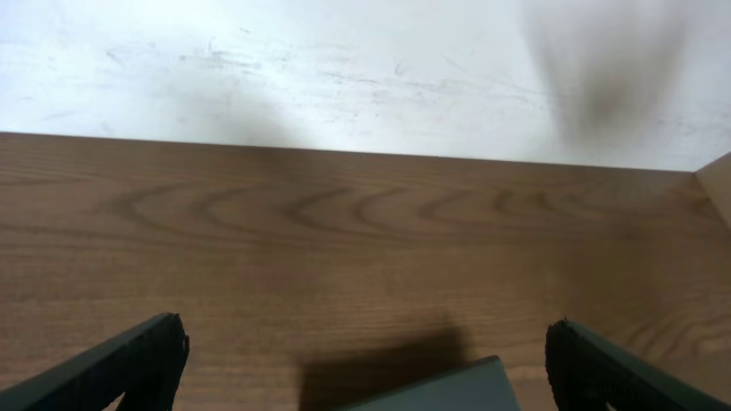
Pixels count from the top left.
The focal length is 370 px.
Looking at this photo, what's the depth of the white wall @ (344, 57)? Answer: Around 16.6 inches.
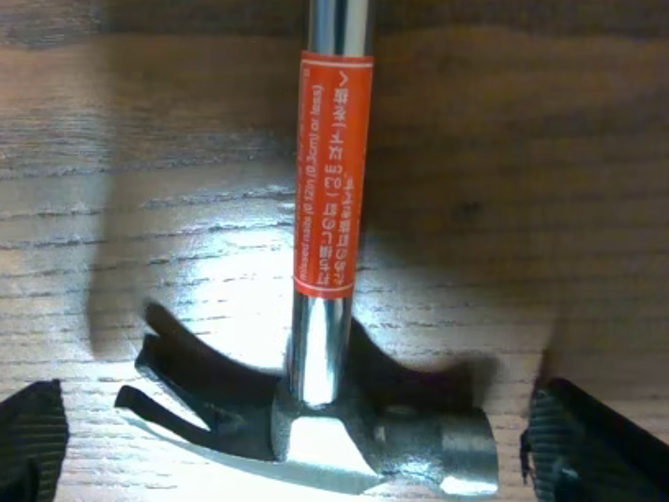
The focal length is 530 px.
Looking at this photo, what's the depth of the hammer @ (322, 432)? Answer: Around 3.6 inches.
